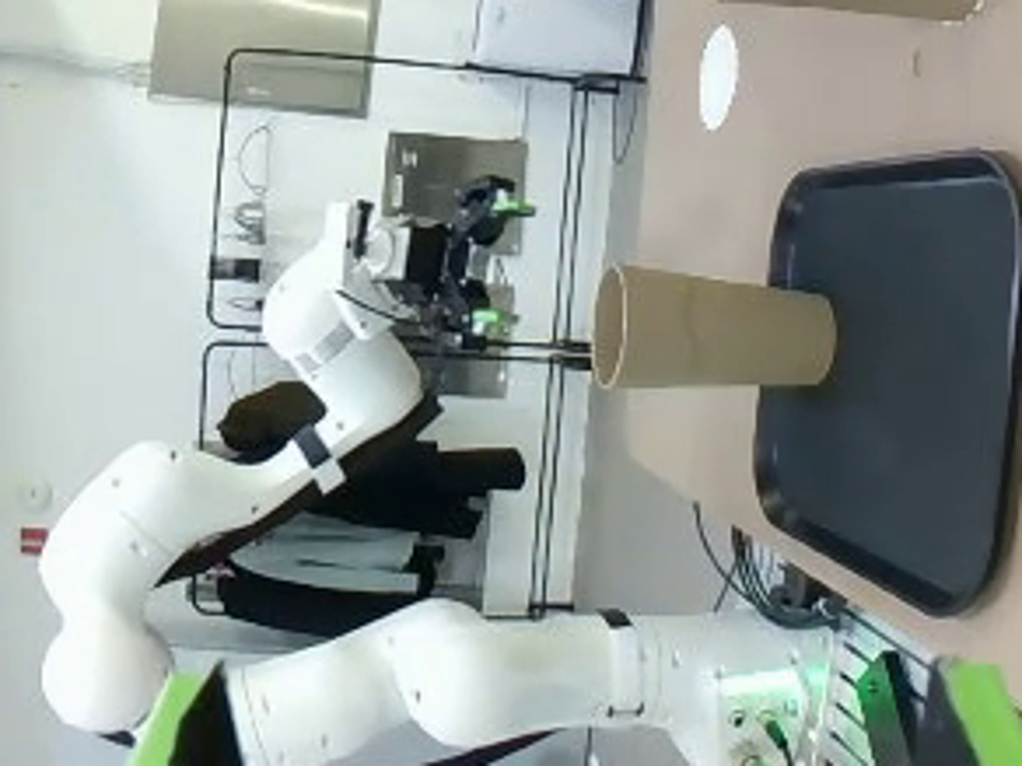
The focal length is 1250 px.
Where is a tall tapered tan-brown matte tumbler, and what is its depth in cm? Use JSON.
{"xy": [670, 334], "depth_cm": 81.9}
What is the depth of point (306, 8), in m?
4.576
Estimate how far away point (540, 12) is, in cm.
461.1
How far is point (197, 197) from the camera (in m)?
4.599
